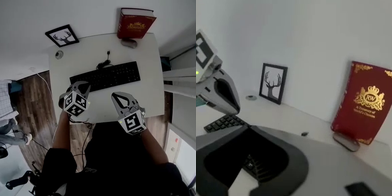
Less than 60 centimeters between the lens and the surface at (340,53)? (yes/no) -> yes
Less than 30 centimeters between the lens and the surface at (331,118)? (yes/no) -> no
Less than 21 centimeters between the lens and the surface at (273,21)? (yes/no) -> no
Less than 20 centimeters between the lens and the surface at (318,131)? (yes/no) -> no
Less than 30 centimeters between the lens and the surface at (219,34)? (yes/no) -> no
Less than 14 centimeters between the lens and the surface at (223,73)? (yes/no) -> no
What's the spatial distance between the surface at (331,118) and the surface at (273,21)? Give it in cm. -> 55.4
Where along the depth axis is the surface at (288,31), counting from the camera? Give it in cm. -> 43.3
